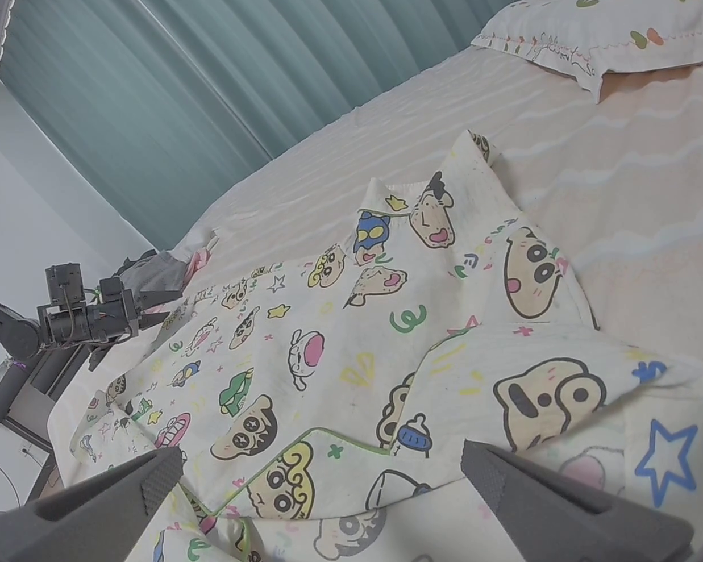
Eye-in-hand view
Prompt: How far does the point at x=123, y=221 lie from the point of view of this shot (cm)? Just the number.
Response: 218.7

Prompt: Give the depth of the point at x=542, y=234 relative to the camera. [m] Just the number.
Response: 0.154

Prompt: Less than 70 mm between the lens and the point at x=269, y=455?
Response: no

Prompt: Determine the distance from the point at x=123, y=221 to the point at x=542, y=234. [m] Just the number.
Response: 3.021

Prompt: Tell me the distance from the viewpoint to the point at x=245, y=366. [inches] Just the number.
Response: 9.8

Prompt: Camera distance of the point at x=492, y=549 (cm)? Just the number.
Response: 7.7

